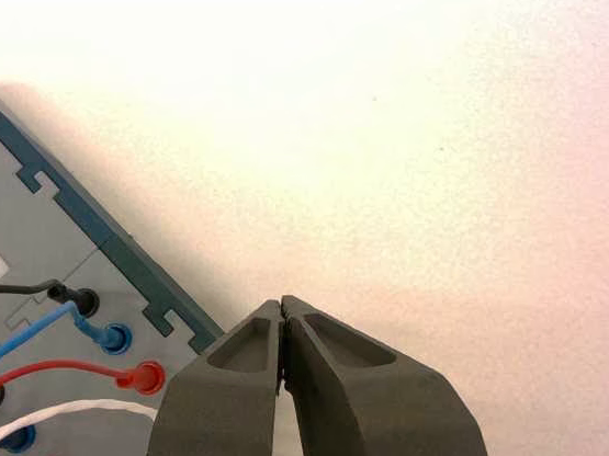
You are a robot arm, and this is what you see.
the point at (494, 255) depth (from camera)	0.30 m.
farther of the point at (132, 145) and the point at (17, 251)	The point at (132, 145).
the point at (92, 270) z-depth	0.20 m.
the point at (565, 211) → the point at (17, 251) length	0.31 m.
